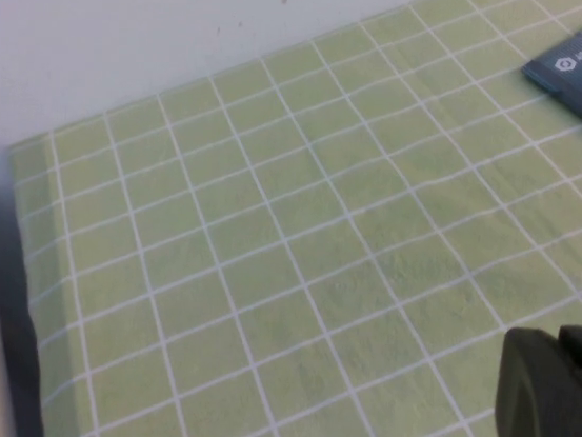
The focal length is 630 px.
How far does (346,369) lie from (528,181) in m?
0.205

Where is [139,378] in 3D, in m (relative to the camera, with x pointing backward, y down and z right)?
(-0.422, 0.105, -0.100)

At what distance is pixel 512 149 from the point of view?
50.4 centimetres

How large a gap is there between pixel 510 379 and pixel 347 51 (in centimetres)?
54.9

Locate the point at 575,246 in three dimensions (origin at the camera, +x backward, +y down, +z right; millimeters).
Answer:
(-436, 19, 195)

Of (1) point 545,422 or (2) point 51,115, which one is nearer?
(1) point 545,422

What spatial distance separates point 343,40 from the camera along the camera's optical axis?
631 millimetres

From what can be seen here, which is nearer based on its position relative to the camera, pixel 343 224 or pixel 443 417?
pixel 443 417

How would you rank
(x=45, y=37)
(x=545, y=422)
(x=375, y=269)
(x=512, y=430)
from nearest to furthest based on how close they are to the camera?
1. (x=545, y=422)
2. (x=512, y=430)
3. (x=375, y=269)
4. (x=45, y=37)

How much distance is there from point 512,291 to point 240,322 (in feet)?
0.601

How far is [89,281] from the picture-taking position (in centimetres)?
48.4

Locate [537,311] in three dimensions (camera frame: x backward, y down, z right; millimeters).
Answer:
(-408, 59, 158)

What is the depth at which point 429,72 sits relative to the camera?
22.87 inches

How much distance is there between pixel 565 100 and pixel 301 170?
8.95 inches

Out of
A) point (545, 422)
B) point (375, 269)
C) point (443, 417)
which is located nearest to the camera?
point (545, 422)

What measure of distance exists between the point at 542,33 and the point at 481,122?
138 millimetres

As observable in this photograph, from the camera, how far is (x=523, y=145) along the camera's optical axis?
1.655ft

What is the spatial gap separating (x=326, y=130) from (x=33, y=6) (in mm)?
259

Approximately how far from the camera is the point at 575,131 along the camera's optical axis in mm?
506

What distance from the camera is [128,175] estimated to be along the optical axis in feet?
1.822

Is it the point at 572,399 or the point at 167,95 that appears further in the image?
the point at 167,95

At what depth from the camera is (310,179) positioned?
51.6 cm

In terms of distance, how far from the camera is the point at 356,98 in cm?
57.4
